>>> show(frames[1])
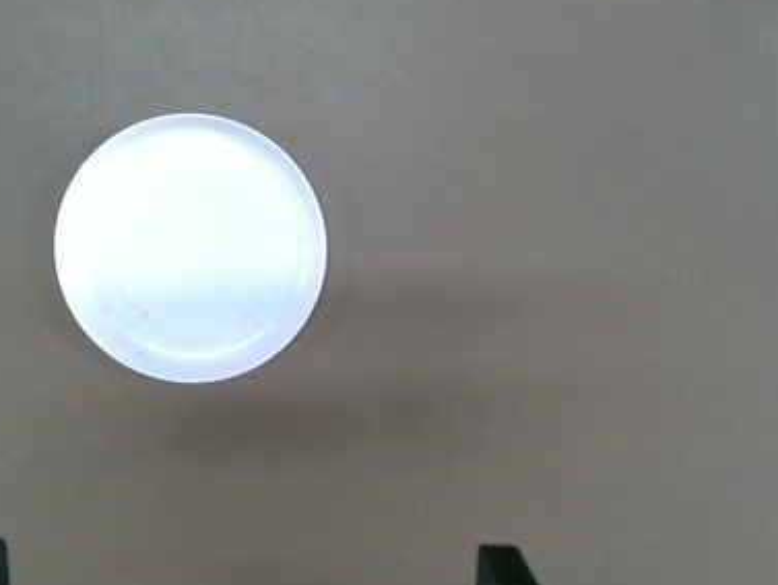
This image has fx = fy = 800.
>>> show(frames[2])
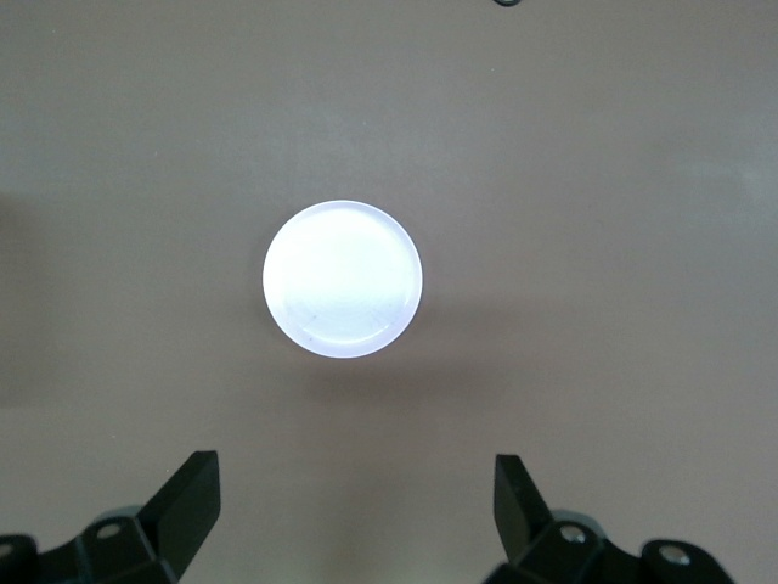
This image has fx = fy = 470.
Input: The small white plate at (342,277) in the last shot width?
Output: 7.4 in
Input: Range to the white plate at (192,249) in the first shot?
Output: 22.1 in
